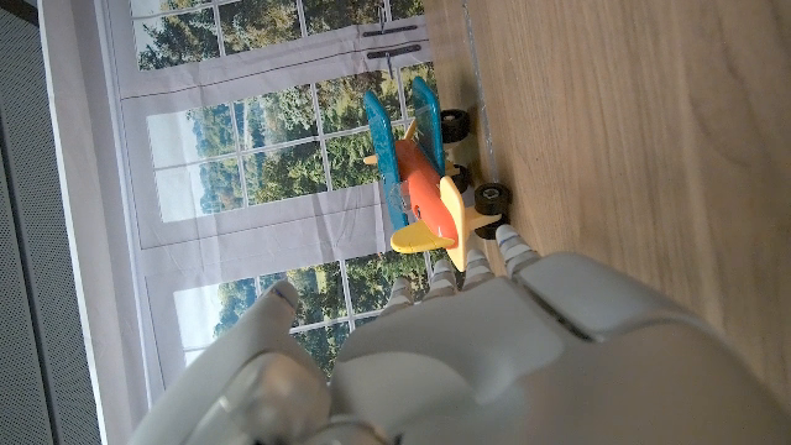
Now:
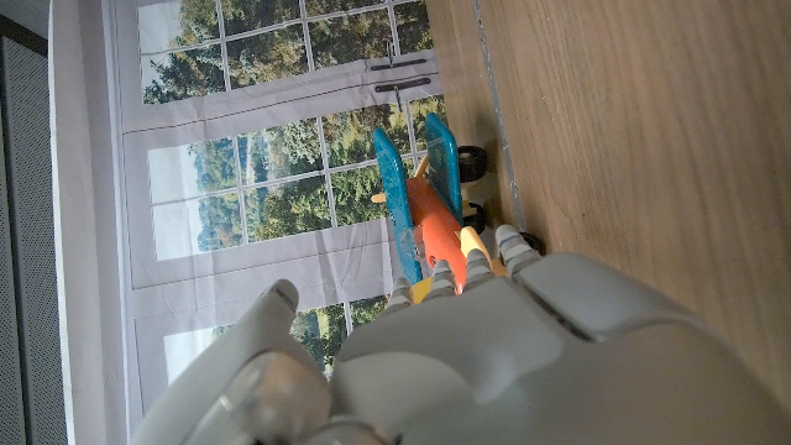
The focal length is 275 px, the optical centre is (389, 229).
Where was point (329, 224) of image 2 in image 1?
[325, 187]
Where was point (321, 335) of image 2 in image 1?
[320, 290]
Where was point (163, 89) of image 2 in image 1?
[158, 54]
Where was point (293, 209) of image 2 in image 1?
[290, 173]
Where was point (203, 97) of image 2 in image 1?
[198, 62]
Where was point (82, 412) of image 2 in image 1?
[102, 359]
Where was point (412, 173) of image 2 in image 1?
[401, 137]
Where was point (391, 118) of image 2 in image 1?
[382, 84]
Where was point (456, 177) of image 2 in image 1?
[439, 137]
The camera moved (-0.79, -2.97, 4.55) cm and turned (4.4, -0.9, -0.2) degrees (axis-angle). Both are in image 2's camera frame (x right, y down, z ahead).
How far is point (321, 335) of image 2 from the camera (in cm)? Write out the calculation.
Match in image 1: (320, 290)
Lens distortion: small, but non-square pixels can throw off triangulation
Depth by eye ≈ 58.1 cm
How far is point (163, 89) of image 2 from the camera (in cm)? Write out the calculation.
Match in image 1: (158, 54)
Lens distortion: small, but non-square pixels can throw off triangulation
Depth by eye ≈ 64.5 cm
